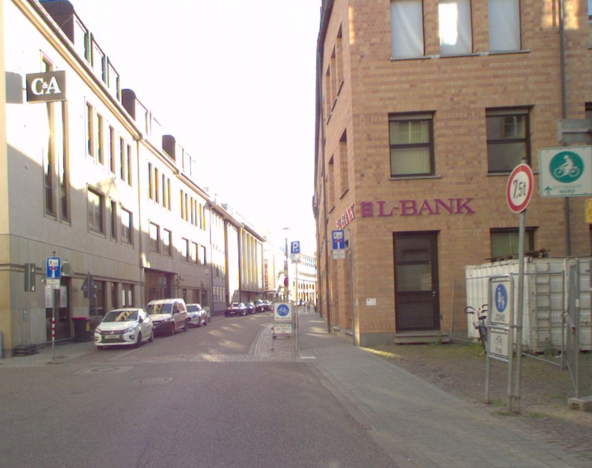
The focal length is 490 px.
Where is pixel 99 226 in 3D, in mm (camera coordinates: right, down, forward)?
(-10072, -429, 23835)

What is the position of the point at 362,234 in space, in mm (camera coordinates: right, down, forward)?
(2002, 68, 16053)

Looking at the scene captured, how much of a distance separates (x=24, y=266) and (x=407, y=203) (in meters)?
12.9

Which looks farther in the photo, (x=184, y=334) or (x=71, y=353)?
(x=184, y=334)

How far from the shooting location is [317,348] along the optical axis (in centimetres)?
1552

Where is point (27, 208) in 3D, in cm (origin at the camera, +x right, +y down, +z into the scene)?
(-944, -91, 1616)

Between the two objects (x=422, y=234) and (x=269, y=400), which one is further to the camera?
(x=422, y=234)

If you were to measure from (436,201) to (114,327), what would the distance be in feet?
38.4

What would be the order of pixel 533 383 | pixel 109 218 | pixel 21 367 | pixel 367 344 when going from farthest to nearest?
pixel 109 218
pixel 367 344
pixel 21 367
pixel 533 383

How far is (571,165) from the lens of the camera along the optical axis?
462 centimetres

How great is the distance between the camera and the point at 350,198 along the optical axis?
16755mm

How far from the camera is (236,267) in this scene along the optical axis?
6421 centimetres

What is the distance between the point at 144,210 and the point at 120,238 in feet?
17.1

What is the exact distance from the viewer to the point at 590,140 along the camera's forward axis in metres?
4.67

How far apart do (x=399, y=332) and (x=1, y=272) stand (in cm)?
1301

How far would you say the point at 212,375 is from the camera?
954 centimetres

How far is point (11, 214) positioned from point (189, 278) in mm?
27157

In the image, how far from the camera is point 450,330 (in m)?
15.8

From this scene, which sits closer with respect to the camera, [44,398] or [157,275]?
[44,398]

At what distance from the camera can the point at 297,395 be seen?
7658 millimetres

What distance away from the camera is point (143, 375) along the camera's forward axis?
9553 mm

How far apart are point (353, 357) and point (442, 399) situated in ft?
17.7

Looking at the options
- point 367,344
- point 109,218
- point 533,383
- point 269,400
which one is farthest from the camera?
point 109,218
